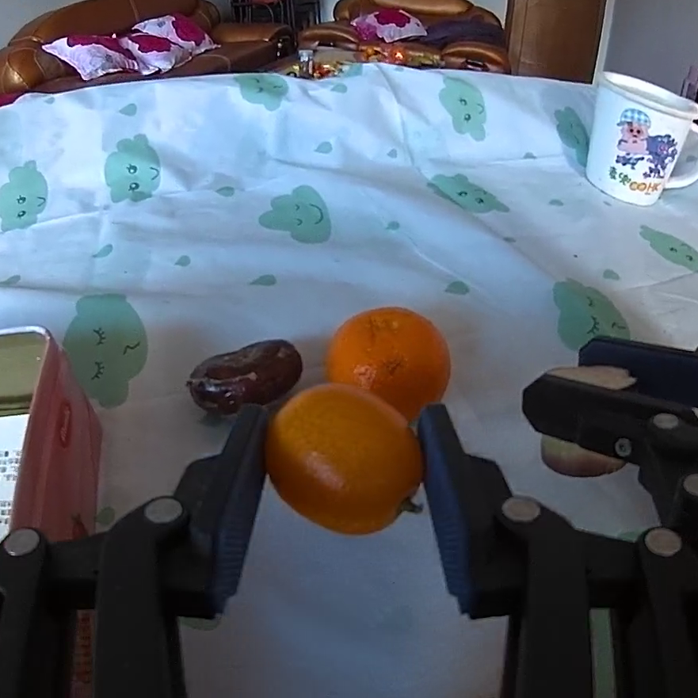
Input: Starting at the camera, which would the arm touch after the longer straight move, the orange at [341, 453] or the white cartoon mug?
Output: the white cartoon mug
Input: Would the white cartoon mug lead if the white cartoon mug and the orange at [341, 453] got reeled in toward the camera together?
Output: no
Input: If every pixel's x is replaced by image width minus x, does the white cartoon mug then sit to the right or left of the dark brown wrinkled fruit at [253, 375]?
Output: left
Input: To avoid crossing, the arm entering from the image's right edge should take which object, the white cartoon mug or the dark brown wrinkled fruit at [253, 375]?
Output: the white cartoon mug
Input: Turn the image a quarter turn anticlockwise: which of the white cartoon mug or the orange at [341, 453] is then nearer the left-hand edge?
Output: the white cartoon mug
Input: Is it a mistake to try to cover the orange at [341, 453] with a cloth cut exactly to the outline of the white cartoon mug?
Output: no
